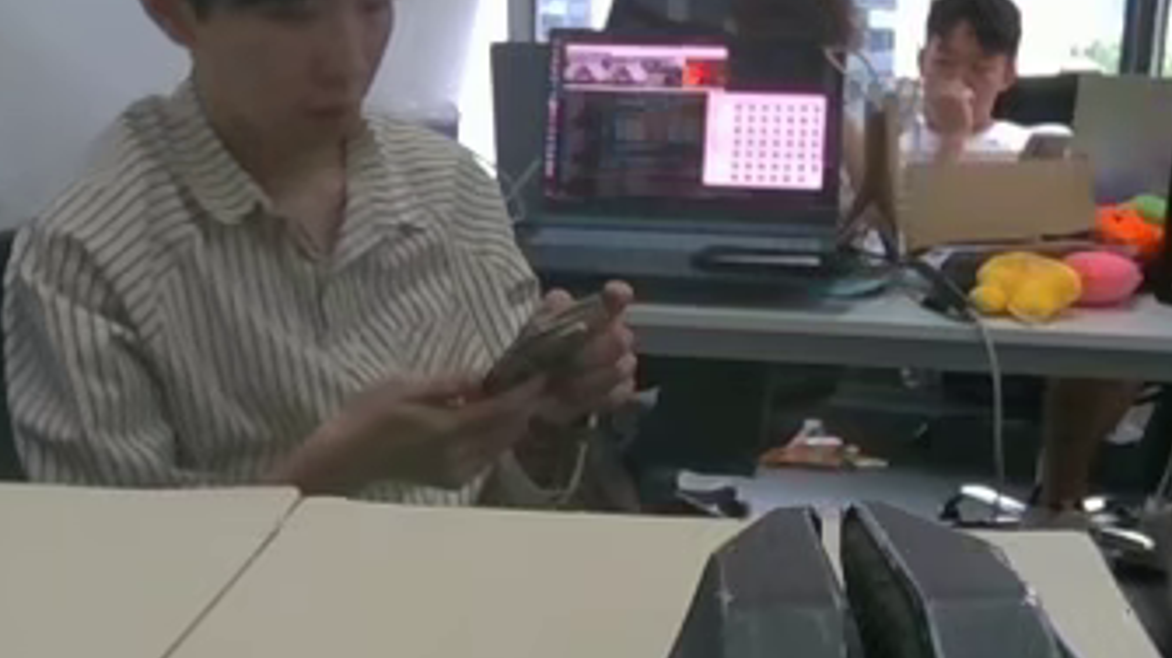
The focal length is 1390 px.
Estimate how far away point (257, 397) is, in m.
1.021
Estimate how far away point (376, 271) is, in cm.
108.6
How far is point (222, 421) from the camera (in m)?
1.015
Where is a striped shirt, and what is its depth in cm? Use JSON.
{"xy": [180, 334], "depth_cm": 99.2}
